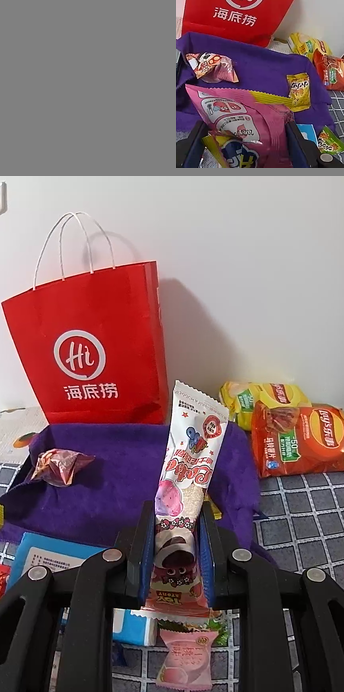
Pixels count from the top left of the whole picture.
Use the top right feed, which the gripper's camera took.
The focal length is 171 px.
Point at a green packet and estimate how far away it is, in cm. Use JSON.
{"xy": [330, 141], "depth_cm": 27.5}
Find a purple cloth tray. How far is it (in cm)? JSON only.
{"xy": [265, 66], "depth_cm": 41.3}
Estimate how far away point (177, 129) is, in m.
0.243
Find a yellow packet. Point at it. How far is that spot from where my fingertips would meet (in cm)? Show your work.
Where the fingertips would meet: at (245, 125), depth ~ 13.1 cm
Yellow packet: at (299, 92), depth ~ 34.1 cm
Forward = object depth - fingertip depth = 34.1 - 13.1 = 21.0 cm
Right of the fingertips ~ 11.1 cm
Down from the fingertips ~ -1.1 cm
Distance = sqrt(forward**2 + right**2 + down**2) = sqrt(21.0**2 + 11.1**2 + (-1.1)**2) = 23.8 cm
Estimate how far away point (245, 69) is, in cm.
38.4
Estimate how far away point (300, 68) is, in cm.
43.5
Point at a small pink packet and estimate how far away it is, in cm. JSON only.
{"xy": [215, 66], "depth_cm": 29.4}
